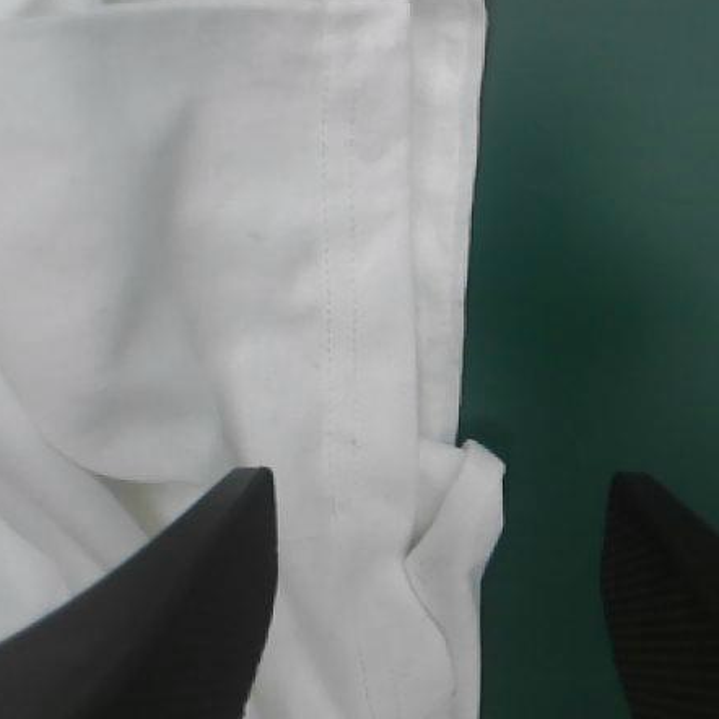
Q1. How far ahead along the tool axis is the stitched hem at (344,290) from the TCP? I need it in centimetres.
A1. Close to 7.8 centimetres.

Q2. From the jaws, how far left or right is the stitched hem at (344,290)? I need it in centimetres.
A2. Approximately 2.2 centimetres to the left.

